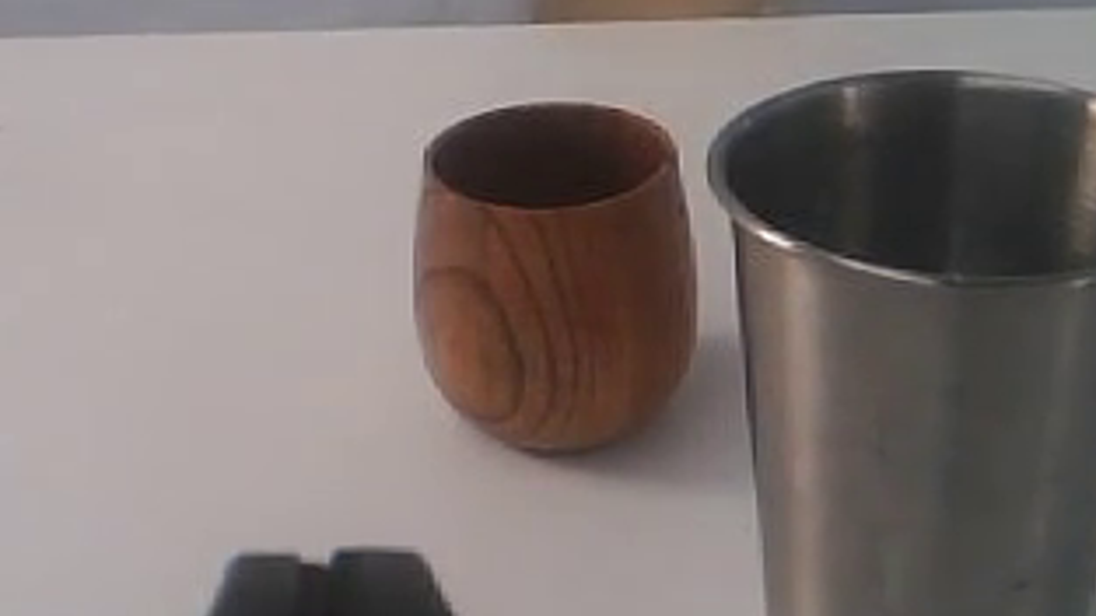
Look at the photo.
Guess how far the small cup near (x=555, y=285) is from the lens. It's roughly 421 mm from the lens.
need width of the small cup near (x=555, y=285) It measures about 71 mm.
